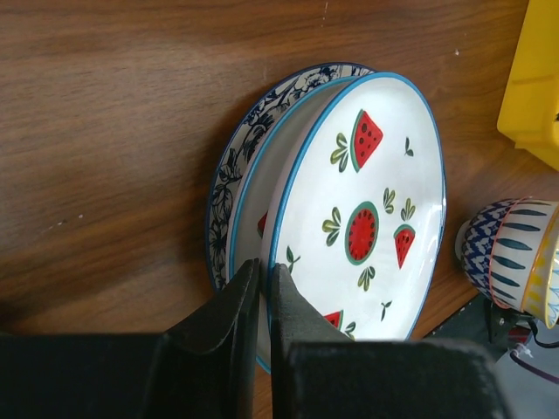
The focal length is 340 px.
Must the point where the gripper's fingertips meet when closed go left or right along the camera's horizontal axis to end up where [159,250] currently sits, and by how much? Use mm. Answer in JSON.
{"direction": "left", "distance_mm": 67}

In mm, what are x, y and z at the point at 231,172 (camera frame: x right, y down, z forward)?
(-29, -22, 184)

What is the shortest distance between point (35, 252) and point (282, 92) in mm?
157

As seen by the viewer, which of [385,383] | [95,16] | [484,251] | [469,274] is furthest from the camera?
[469,274]

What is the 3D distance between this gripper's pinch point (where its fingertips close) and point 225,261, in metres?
0.03

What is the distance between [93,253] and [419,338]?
33.2 centimetres

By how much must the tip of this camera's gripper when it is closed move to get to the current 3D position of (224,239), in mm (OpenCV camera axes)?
(-24, -10, 31)

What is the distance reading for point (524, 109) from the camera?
1.156 ft

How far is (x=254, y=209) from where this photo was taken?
162mm

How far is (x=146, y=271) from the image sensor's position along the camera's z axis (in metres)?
0.20

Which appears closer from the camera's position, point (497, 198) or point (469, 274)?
point (469, 274)

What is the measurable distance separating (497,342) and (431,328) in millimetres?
152

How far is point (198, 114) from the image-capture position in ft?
0.66

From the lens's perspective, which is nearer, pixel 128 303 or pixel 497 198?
pixel 128 303

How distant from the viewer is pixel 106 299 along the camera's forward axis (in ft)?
0.63

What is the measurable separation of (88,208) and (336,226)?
0.14 metres

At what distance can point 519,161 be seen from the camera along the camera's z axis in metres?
0.43

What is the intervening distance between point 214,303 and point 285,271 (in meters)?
0.04

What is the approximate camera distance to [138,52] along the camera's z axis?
0.18 metres

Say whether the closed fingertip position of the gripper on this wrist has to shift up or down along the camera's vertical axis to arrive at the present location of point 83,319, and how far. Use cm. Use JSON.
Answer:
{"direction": "down", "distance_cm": 3.5}

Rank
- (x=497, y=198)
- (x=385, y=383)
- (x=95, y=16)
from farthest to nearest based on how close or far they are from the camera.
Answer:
(x=497, y=198) > (x=95, y=16) > (x=385, y=383)

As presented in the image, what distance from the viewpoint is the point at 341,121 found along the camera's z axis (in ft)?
0.58

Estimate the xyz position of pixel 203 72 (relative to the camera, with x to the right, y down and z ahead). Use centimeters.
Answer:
(-4.8, -8.3, 20.0)

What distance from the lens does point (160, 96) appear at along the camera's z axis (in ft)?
0.62

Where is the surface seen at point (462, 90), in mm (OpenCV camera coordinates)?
(178, -122, 338)

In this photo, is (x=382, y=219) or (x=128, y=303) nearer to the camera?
(x=128, y=303)

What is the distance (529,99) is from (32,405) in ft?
1.45
